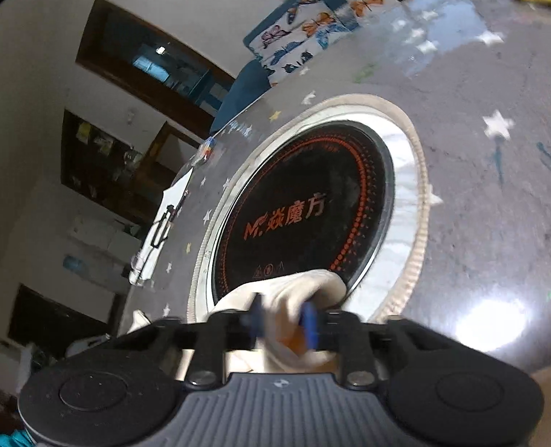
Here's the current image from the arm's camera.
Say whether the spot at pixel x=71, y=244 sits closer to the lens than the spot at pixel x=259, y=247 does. No.
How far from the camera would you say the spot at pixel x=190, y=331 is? Approximately 3.3 in.
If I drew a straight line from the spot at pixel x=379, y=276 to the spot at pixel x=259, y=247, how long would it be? Approximately 5.6 in.
